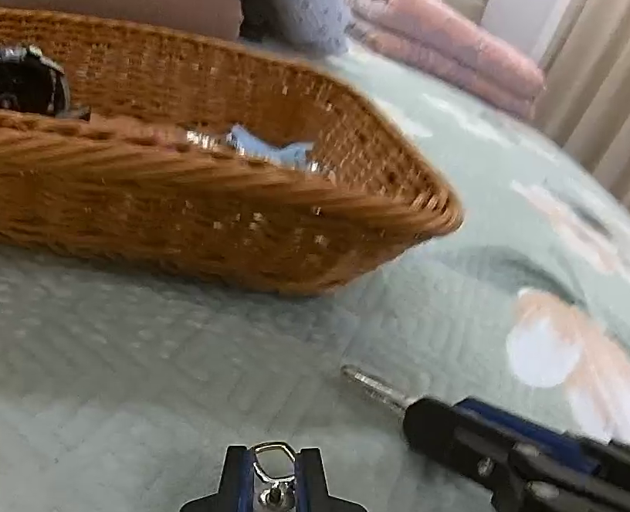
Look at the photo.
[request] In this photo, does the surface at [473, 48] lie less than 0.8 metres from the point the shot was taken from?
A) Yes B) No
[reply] B)
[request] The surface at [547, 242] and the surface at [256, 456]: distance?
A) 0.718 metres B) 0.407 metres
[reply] B)
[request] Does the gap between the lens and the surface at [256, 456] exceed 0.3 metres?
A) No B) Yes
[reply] A)
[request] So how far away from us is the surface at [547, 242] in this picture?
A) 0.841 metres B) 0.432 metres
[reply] B)
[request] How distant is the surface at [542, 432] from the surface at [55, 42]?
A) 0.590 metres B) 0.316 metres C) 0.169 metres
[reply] B)
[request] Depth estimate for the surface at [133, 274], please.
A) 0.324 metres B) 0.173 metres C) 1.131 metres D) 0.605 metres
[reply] B)
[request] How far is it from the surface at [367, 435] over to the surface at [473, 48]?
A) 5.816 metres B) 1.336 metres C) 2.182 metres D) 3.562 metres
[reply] B)
